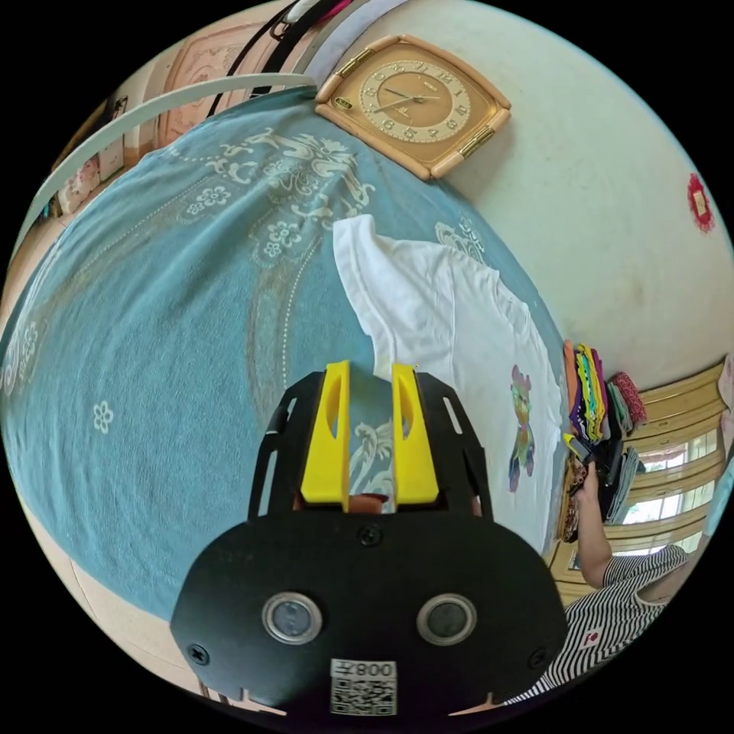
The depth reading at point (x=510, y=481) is 0.345 meters.
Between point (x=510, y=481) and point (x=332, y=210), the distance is 0.556 meters.
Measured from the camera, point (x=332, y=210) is 0.241 meters away.
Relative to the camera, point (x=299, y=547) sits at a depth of 0.043 meters.
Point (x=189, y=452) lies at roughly 0.124 meters from the camera.
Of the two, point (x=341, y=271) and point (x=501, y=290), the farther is point (x=501, y=290).
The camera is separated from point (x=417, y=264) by 0.305 meters.
